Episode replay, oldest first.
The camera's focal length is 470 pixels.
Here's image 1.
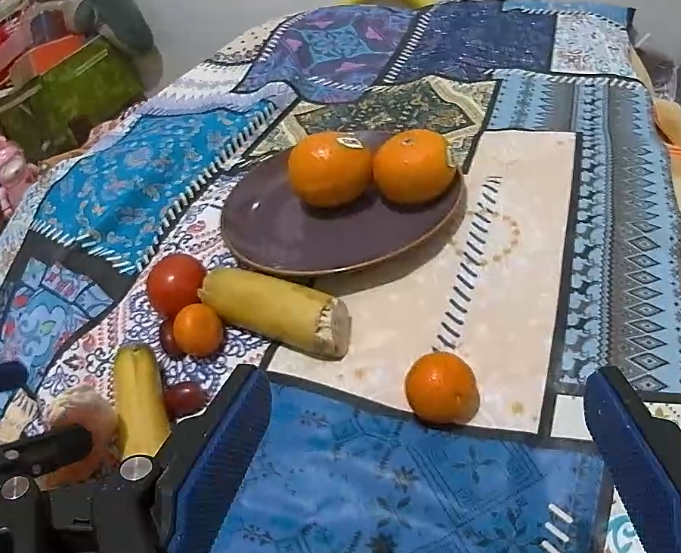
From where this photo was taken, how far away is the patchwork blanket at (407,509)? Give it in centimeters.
Depth: 20.6 centimeters.
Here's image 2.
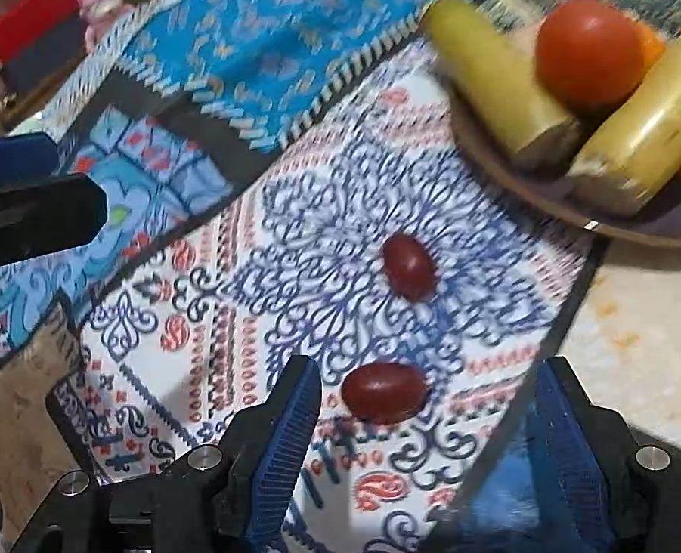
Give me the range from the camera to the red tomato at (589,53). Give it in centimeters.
Its depth is about 14.4 centimeters.
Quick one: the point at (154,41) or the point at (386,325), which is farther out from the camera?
The point at (154,41) lies farther out.
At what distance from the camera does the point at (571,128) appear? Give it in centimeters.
16.7 centimeters or so.
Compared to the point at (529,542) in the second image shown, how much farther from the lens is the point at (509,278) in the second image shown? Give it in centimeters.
It's 5.9 centimeters farther away.
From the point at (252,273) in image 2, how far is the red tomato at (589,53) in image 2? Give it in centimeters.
approx 16.8 centimeters
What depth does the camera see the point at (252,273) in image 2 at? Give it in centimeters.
About 20.7 centimeters from the camera.
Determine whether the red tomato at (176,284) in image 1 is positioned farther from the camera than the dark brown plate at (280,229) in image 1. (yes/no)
no
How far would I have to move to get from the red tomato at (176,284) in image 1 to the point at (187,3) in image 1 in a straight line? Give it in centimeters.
~151.5 centimeters
